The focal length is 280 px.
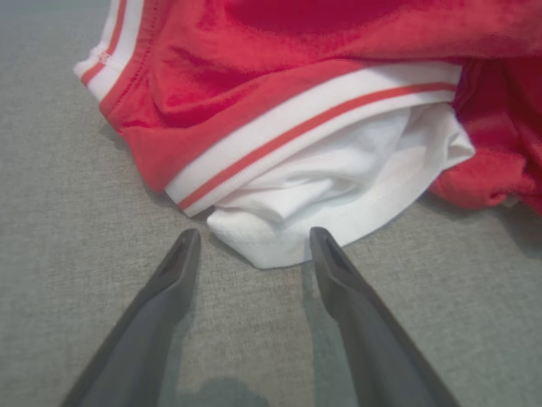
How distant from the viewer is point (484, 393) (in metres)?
0.10

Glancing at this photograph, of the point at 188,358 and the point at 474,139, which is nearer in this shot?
the point at 188,358

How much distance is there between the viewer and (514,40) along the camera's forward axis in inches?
3.46

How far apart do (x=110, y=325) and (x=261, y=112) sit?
0.09m

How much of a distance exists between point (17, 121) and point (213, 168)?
0.12 metres

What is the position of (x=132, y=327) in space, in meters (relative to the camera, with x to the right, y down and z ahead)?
(-0.033, 0.029, 0.063)

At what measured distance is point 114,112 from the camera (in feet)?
0.36

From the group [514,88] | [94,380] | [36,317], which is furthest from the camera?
[514,88]

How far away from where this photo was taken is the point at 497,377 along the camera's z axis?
0.10 meters

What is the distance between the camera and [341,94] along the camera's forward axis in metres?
0.10

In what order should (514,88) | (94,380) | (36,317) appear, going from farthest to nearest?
(514,88), (36,317), (94,380)

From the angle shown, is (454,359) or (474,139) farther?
(474,139)

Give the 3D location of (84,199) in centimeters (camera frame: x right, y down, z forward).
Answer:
(-7.7, -0.2, 11.1)

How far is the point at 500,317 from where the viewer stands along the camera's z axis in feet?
0.36

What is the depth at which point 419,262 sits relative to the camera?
4.61 inches

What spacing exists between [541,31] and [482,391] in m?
0.12

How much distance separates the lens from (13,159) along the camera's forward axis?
118 millimetres

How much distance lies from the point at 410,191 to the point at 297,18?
80 millimetres

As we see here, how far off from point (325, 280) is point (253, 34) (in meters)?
0.10

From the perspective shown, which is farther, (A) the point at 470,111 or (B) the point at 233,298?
(A) the point at 470,111

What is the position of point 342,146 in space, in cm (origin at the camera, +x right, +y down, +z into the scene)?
(2.5, -2.0, 10.1)

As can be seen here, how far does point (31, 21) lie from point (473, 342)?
335mm

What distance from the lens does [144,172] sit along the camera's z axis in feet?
0.35
